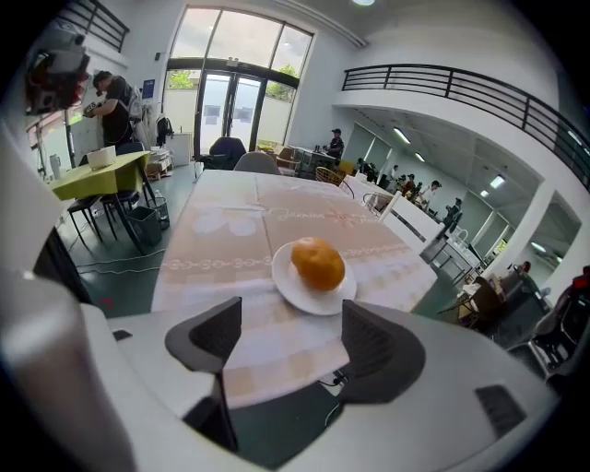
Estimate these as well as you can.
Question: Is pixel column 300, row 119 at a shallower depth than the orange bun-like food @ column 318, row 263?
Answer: No

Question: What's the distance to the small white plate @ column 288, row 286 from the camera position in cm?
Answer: 20.0 cm

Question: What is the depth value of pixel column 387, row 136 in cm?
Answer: 450.1 cm

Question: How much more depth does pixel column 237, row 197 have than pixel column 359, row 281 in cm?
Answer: 14.1 cm

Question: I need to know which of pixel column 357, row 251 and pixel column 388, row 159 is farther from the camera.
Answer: Pixel column 388, row 159

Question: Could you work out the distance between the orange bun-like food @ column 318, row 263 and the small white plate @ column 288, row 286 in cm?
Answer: 5.9 cm

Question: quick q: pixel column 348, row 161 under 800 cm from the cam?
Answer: Yes

